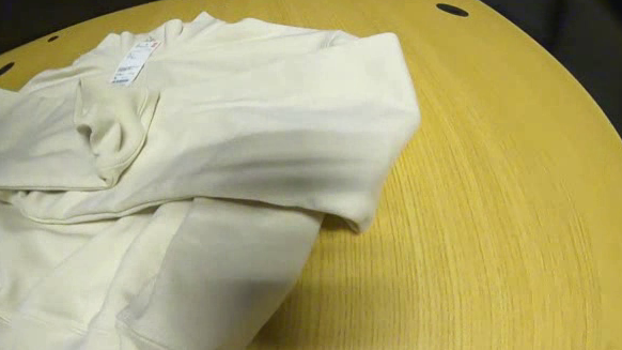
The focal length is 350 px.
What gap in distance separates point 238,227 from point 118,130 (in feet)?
0.50

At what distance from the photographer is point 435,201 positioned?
235 millimetres

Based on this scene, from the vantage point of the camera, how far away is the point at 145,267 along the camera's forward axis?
174mm

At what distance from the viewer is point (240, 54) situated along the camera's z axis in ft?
1.17

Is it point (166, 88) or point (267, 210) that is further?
point (166, 88)

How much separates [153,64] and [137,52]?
2.33 inches

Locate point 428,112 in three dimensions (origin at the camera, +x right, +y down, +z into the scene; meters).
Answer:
(0.112, -0.065, 0.300)

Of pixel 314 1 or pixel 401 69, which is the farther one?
pixel 314 1

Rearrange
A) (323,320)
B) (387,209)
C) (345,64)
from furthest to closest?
1. (345,64)
2. (387,209)
3. (323,320)

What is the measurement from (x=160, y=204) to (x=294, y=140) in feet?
0.33

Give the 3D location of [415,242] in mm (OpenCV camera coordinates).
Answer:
(70, 44, 214)

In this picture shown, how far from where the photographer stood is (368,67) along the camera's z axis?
0.936 feet

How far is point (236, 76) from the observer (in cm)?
32.1

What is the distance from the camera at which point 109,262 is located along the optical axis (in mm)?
183

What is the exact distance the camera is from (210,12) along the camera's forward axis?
1.637 feet

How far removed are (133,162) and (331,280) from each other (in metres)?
0.18

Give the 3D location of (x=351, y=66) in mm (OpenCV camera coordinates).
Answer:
(43, -106, 292)

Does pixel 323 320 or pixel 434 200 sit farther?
pixel 434 200

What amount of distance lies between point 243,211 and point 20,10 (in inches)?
28.54

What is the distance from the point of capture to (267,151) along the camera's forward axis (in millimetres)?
219

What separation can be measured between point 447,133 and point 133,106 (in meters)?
0.28

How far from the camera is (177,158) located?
23.6cm

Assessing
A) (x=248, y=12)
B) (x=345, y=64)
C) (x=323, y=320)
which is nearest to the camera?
(x=323, y=320)
